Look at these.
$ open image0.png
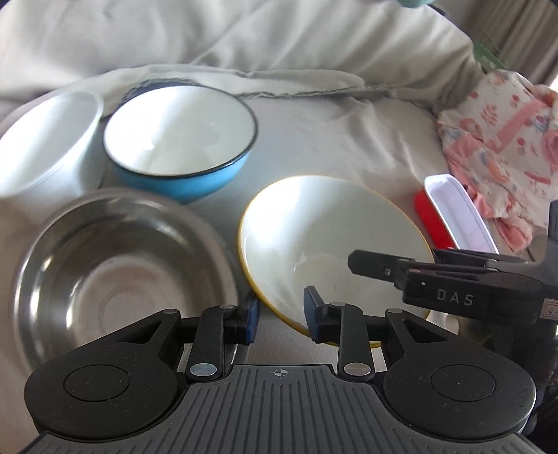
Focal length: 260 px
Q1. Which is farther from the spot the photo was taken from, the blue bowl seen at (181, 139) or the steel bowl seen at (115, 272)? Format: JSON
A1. {"answer": "blue bowl"}

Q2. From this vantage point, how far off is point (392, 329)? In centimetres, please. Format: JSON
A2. {"answer_cm": 7.9}

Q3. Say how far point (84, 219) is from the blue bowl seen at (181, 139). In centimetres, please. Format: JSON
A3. {"answer_cm": 14.3}

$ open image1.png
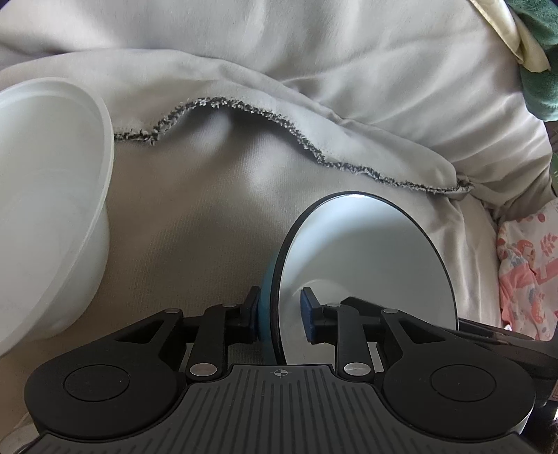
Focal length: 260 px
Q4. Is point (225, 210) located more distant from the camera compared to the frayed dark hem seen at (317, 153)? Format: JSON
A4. {"answer": false}

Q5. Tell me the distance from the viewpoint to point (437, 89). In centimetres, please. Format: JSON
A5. {"answer_cm": 26.8}

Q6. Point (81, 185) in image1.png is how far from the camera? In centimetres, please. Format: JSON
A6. {"answer_cm": 14.0}

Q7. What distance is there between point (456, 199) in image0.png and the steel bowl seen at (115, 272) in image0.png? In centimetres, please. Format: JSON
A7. {"answer_cm": 45.1}

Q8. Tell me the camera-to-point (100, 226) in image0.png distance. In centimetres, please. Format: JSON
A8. {"answer_cm": 17.2}

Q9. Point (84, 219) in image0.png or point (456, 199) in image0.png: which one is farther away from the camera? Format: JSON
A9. {"answer": "point (456, 199) in image0.png"}

